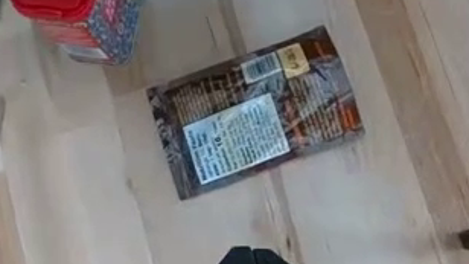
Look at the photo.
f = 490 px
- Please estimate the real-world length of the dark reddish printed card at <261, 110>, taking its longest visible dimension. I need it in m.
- ~0.13 meters
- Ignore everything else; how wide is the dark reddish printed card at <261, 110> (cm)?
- ~8 centimeters
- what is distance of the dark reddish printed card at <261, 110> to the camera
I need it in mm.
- ~317 millimeters
